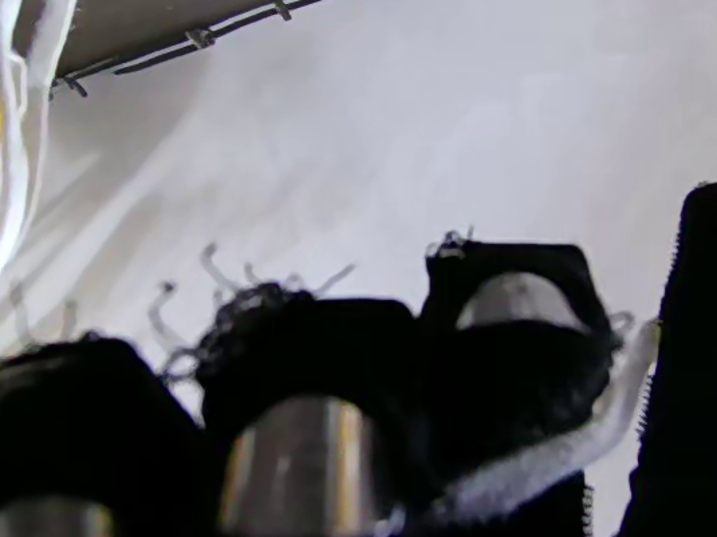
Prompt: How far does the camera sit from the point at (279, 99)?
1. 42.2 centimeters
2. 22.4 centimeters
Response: 1. 42.2 centimeters

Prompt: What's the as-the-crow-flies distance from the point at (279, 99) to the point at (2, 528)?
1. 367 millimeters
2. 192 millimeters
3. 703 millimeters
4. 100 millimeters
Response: 1. 367 millimeters

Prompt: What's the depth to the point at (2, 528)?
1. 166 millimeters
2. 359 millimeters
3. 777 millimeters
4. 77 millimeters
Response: 4. 77 millimeters

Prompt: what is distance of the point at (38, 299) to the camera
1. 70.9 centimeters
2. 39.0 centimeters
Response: 2. 39.0 centimeters

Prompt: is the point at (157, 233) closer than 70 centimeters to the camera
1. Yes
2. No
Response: 1. Yes

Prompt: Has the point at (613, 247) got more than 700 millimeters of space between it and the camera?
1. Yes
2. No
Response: 2. No

